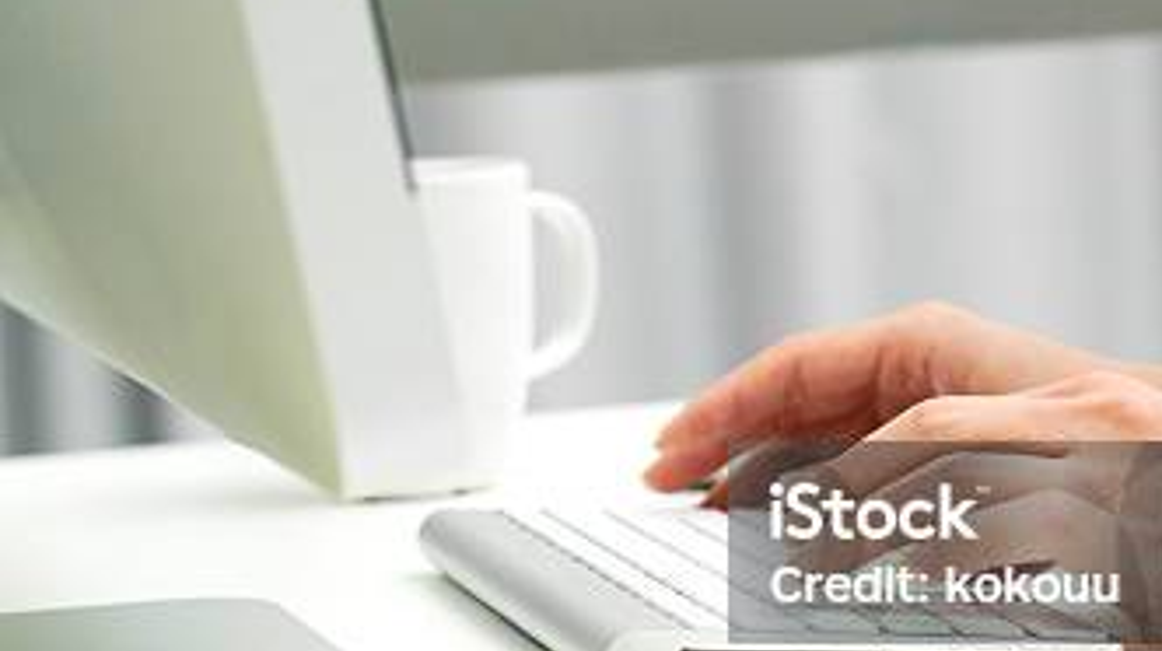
- Tell me the distance from the viewpoint to the white coffee mug at pixel (505, 288).
1: 0.85 m
2: 1.61 m
- 2
- whats closer to the camera point (348, 239) or the white keyboard at pixel (691, 600)
1: point (348, 239)
2: the white keyboard at pixel (691, 600)
- 1
- From this vantage point, how far off is point (365, 222)?
1: 1.10 m
2: 2.18 m
- 1
- What is the distance between the camera and point (1107, 8)?
1: 2.36 m
2: 1.23 m
3: 0.64 m
4: 4.53 m
- 1
- Estimate, in the real 3D scene, the distance from the white coffee mug at pixel (505, 288) to the white keyboard at pixel (691, 600).
1: 0.36 m
2: 2.06 m
3: 1.16 m
4: 0.65 m
- 1
- Guess how far point (1069, 638) is from the lens.
1: 0.34 m
2: 0.18 m
3: 1.25 m
4: 0.66 m
- 3
- Kindly provide the distance between point (1107, 8) and point (365, 222).
1: 0.66 m
2: 2.53 m
3: 1.29 m
- 3
